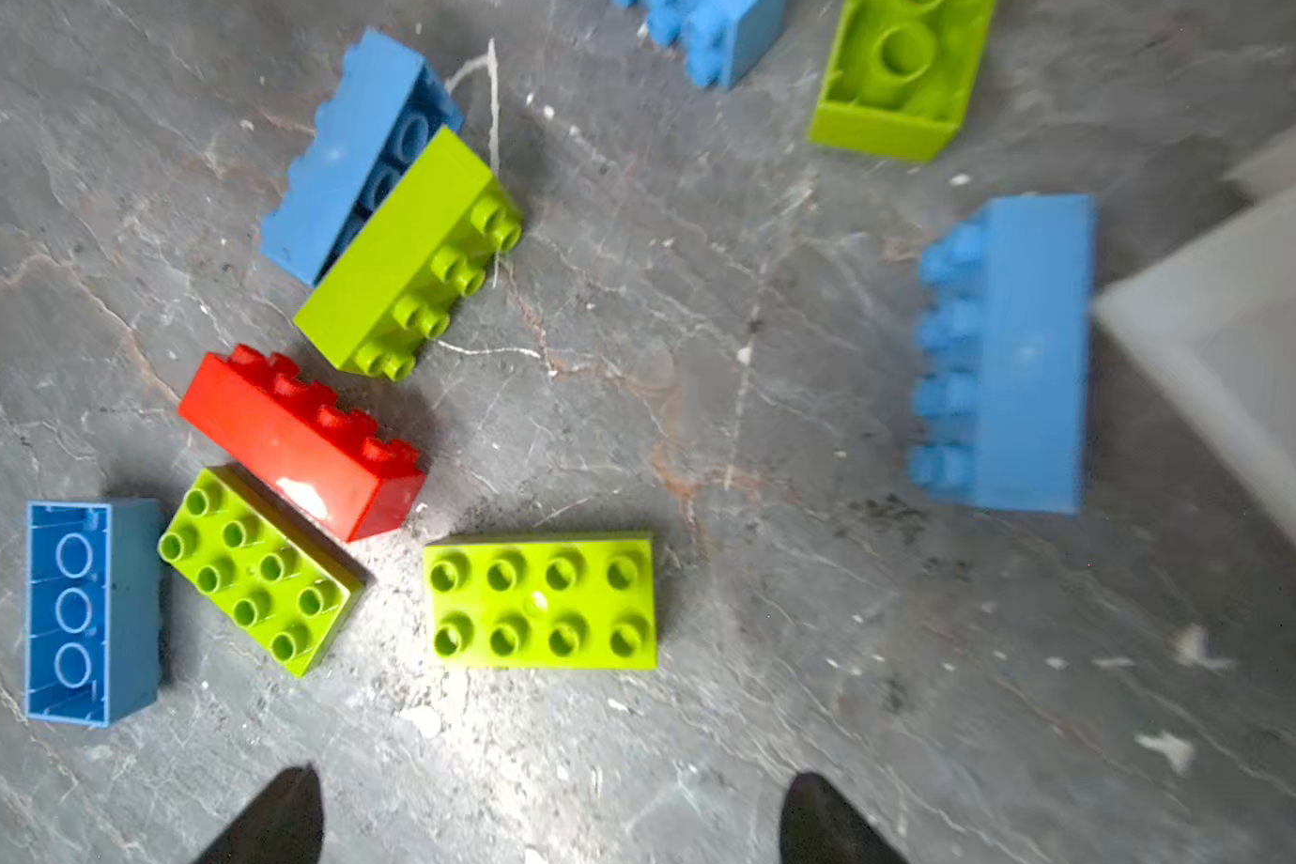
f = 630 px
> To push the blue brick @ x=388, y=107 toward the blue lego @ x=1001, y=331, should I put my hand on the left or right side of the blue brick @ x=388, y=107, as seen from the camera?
left
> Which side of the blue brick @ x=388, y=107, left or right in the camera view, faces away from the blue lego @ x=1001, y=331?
left
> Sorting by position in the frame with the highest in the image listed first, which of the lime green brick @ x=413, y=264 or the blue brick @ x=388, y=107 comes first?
the blue brick
